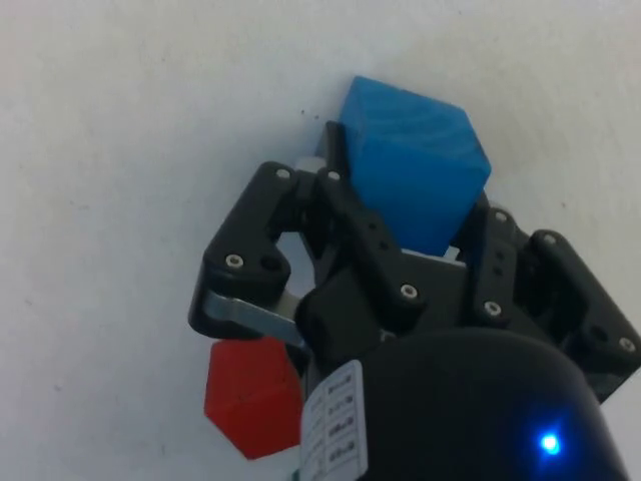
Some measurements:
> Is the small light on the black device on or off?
The small light is on, glowing blue.
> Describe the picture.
A black robotic gripper has a blue block between its fingers above a pale surface, with a red block partly hidden beneath the gripper.
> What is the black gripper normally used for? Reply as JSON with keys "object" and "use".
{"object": "black gripper", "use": "grasping and holding objects"}
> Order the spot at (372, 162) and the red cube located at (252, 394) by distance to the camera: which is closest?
The spot at (372, 162).
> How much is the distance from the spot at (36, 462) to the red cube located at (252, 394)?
About 19.6 centimeters.
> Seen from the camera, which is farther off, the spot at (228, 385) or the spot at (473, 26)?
The spot at (228, 385).
